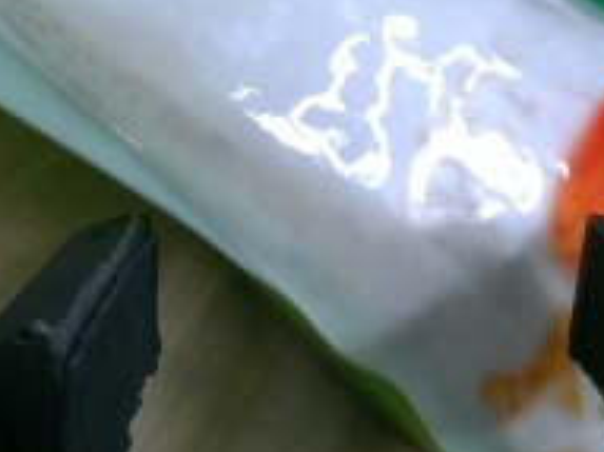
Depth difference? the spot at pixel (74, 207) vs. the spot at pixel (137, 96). roughly 3.5 centimeters
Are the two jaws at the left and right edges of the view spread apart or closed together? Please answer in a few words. Spread apart
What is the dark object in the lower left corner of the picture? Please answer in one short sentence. It is a black gripper finger with a rough, worn edge.
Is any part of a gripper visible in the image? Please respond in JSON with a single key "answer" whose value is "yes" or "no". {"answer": "yes"}
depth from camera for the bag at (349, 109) roughly 10.9 centimeters
